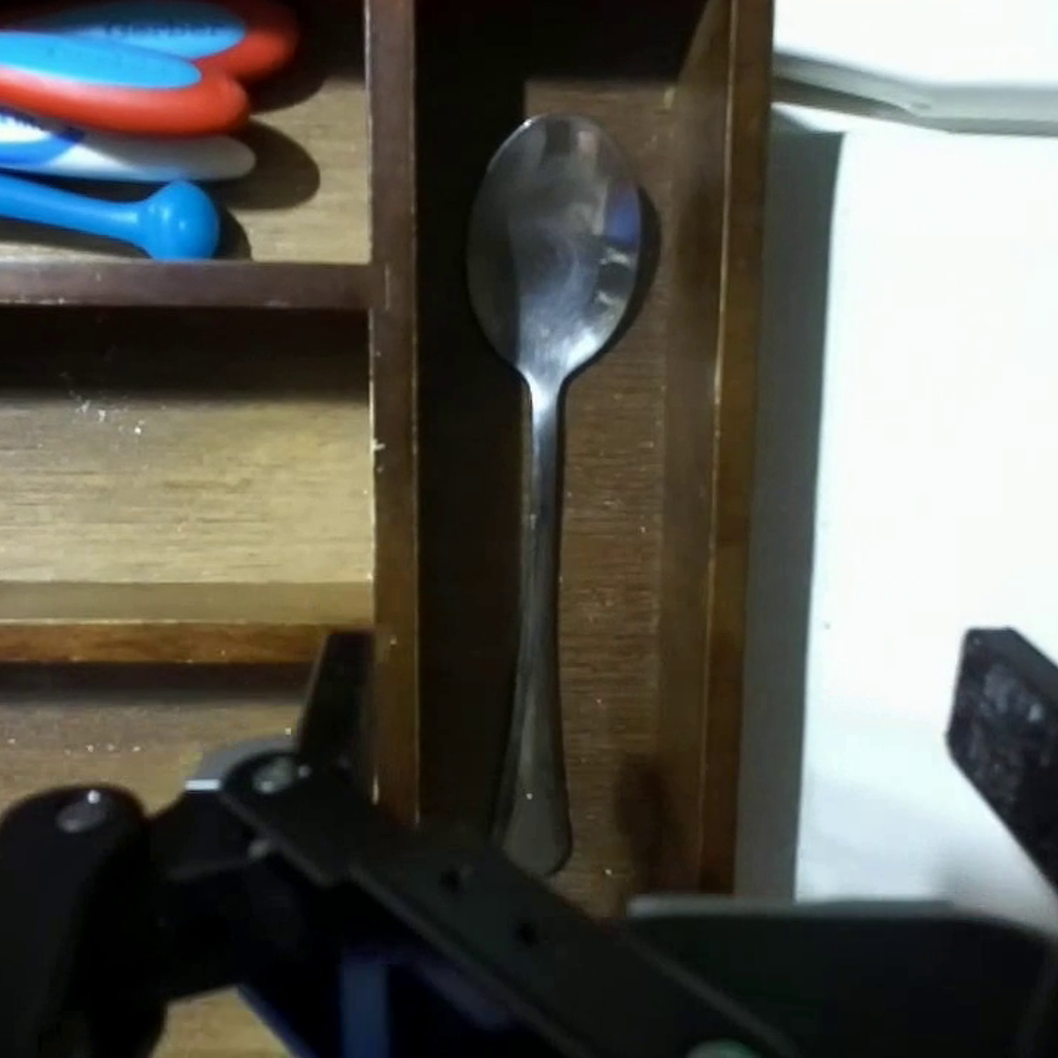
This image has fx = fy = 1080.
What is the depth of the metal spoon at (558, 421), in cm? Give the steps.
Physical size ≈ 18.2 cm
Opposite edges: (558, 115), (558, 870)
Size in pixels = 870 − 115 = 755 px
Depth = focal length × physical size / size in pixels = 1080 × 18.2 / 755 = 26.0 cm
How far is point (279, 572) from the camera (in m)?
0.26
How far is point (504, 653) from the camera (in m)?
0.27
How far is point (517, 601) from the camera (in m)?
0.26
